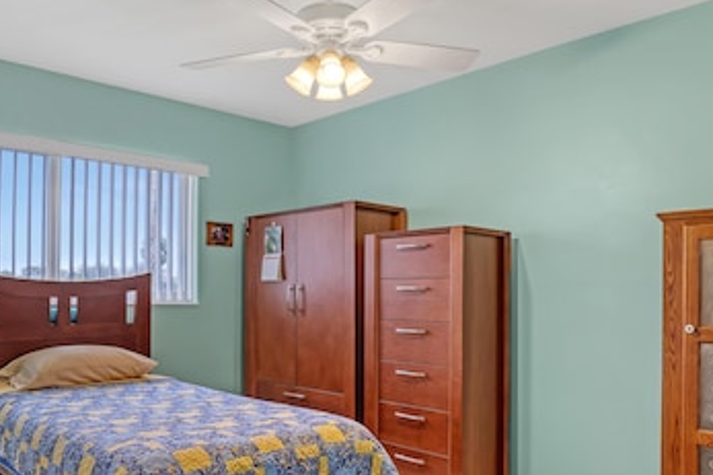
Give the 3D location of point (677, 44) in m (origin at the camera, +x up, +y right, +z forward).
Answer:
(0.91, 1.52, 3.32)

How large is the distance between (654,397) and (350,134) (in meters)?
2.73

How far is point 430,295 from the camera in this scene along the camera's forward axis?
364 cm

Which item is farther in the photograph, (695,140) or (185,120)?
(185,120)

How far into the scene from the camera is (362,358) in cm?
406

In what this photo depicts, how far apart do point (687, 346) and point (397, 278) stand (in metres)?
1.58

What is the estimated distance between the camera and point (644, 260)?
333 cm

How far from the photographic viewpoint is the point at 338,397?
160 inches

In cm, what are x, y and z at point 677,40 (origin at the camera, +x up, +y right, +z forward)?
(93, 152, 332)

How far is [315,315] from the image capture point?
168 inches

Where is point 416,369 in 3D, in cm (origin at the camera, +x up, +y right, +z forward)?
(-76, 33, 367)

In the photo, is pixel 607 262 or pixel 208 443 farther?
pixel 607 262

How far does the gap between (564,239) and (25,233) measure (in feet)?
10.3

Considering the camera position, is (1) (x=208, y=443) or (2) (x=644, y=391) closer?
(1) (x=208, y=443)

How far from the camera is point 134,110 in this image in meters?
4.39

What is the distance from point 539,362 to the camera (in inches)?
145

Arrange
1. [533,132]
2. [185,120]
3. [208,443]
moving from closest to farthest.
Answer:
[208,443] < [533,132] < [185,120]

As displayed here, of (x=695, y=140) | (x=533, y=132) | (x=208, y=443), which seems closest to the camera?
(x=208, y=443)

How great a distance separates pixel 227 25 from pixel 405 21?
0.90m

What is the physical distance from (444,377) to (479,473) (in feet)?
1.93

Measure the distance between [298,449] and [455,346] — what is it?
1.43 m

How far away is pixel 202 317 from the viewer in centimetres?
463

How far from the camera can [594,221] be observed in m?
3.53
